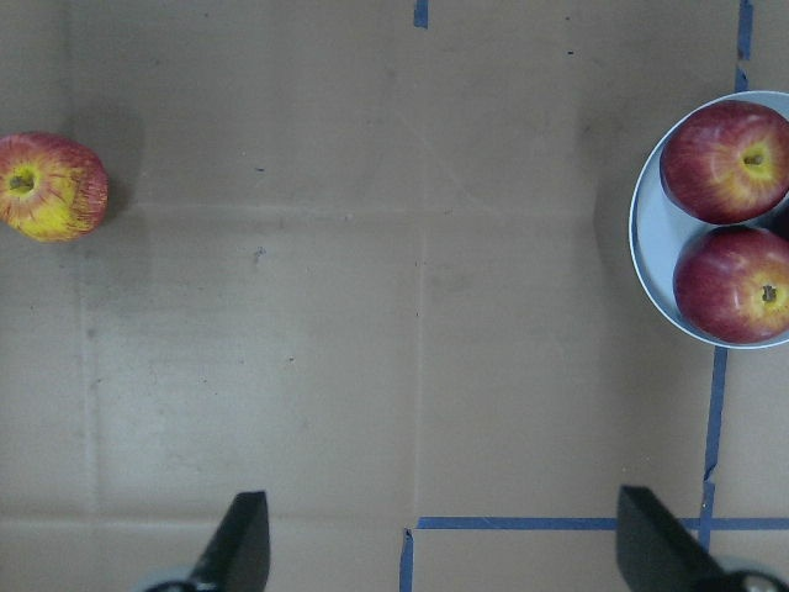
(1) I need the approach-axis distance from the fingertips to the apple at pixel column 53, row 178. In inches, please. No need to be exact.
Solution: 8 in
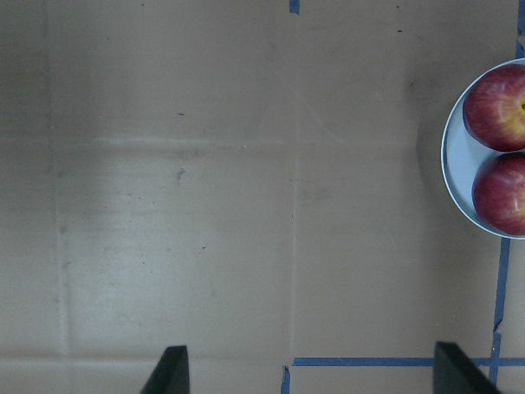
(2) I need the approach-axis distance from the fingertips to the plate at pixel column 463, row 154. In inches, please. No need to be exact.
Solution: 11 in
